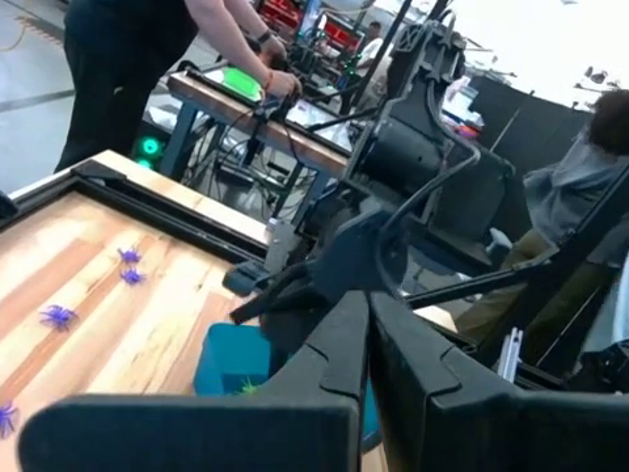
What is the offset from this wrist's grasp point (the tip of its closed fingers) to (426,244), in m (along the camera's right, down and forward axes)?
(0.658, 0.032, 2.405)

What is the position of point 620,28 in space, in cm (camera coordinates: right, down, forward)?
(284.7, -193.1, 380.3)

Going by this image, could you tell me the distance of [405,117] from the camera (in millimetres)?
364

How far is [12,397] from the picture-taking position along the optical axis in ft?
1.164

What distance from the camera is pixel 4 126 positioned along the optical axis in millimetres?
2489

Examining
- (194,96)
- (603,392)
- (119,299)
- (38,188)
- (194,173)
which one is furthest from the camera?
(194,173)

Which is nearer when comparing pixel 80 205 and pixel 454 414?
pixel 454 414

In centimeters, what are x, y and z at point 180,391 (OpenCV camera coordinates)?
(-13.6, 15.8, 43.5)

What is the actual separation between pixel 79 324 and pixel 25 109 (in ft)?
9.785

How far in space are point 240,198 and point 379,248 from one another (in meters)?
2.481

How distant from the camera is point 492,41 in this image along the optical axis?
440.3cm

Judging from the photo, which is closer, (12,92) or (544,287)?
(544,287)

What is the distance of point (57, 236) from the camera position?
0.543 m

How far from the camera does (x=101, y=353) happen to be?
1.410 ft

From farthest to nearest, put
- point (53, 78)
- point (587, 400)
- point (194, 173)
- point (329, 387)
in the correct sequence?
point (53, 78)
point (194, 173)
point (329, 387)
point (587, 400)

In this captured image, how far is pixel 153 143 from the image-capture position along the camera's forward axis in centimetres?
208.5

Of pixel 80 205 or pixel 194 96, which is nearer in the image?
pixel 80 205

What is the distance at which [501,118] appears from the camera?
3.997 m

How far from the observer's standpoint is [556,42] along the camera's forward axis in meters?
4.150

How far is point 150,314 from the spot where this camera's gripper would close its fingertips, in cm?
45.4

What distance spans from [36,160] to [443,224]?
7.769ft

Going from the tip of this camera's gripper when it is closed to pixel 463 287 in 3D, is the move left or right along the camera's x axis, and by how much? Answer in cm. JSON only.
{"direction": "right", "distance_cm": 23.0}

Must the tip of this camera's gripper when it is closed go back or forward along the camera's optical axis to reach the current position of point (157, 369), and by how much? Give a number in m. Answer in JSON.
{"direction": "forward", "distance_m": 0.337}

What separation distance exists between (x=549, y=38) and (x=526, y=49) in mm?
227

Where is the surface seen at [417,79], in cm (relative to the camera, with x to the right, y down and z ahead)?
(9.9, -15.0, 40.4)

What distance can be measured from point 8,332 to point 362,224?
0.353 metres

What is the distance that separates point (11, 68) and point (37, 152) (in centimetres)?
126.8
